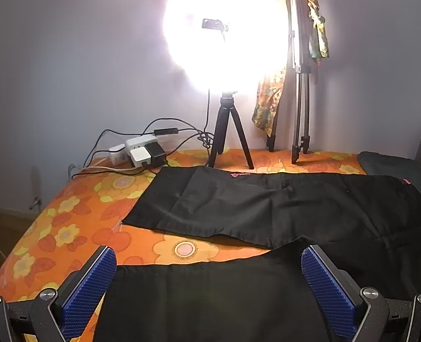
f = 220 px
What's the depth of the power strip seen at x=142, y=155 in this frame?
(A) 580 mm
(B) 133 mm
(C) 278 mm
(D) 1210 mm
A
Estimate how far from the lens the small tripod seen at x=221, y=124 is.
(A) 524 mm
(B) 1007 mm
A
How far does the glaring round lamp seen at x=224, y=21 sit from the power strip seen at x=142, y=155?
(A) 193 mm
(B) 424 mm
B
How far is the surface at x=54, y=126 from the surface at x=44, y=60?
(A) 467 mm
(B) 154 mm
(C) 269 mm
C
From the camera's point of view, is the surface at x=44, y=60 or the surface at x=215, y=202 farther away?
(A) the surface at x=44, y=60
(B) the surface at x=215, y=202
A
Estimate how far the small tripod seen at x=221, y=124 lies from the surface at x=214, y=146 in the physical scene.
(A) 59 mm
(B) 40 mm
A
Need to know if the surface at x=30, y=146 is further from the camera than the glaring round lamp seen at x=224, y=21.
(A) Yes
(B) No
A
Work out how much farther the surface at x=21, y=151 lies from the camera than the surface at x=307, y=288 does.
(A) 2110 mm
(B) 4294 mm
(C) 1037 mm
(D) 509 mm
D
